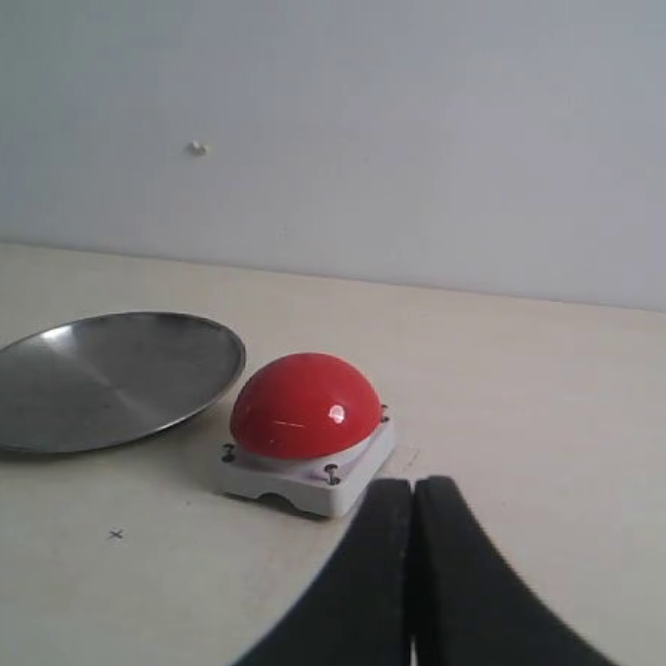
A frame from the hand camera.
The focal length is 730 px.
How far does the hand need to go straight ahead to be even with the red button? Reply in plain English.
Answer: 26.8 centimeters in the pointing direction.
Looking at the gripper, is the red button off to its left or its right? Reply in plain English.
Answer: Left, judging by the image.
